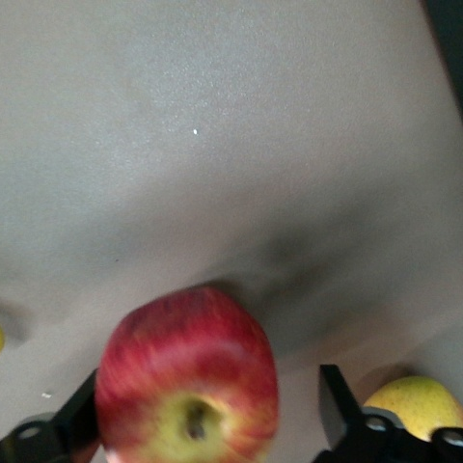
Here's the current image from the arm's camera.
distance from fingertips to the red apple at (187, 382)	0.051 m.
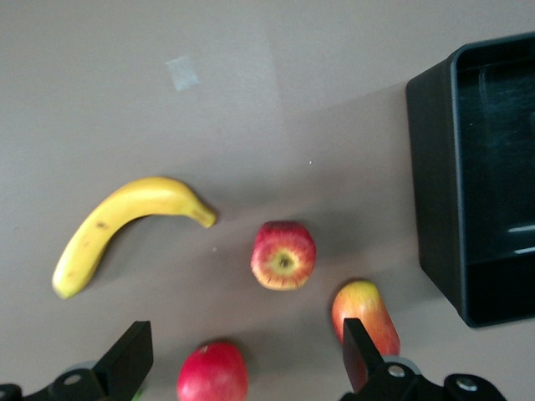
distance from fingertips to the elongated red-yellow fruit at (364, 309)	0.217 m.
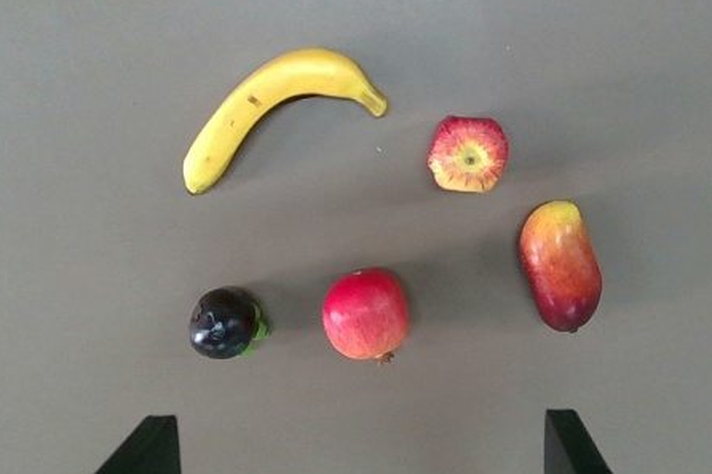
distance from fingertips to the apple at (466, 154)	0.355 m.
